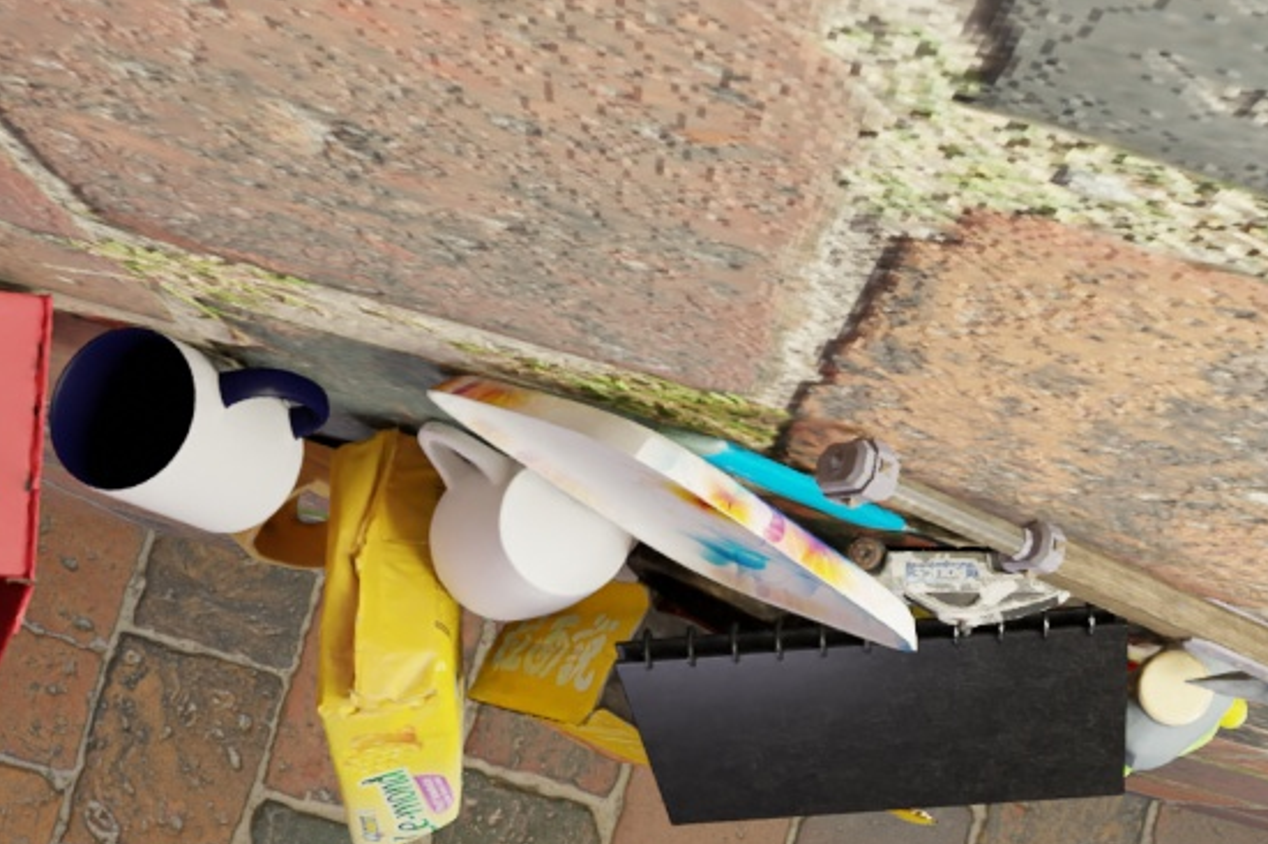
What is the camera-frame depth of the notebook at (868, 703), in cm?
101.0
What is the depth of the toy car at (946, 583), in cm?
91.7
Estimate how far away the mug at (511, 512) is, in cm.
103.1
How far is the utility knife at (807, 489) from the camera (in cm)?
87.8
